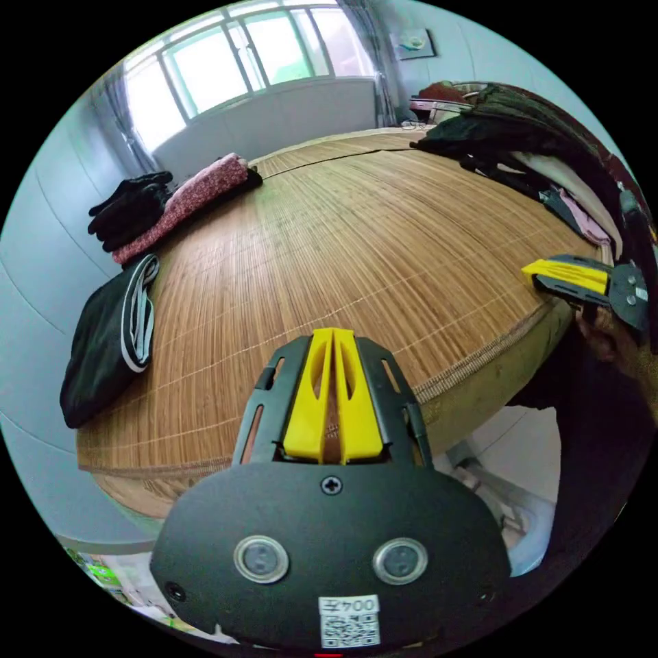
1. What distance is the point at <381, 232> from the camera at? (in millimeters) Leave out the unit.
269
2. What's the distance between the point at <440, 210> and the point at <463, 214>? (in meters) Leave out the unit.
0.047
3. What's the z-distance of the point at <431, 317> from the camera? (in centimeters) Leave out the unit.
18.3
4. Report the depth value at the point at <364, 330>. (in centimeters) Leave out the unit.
19.2
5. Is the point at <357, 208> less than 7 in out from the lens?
No
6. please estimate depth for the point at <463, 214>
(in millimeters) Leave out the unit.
270
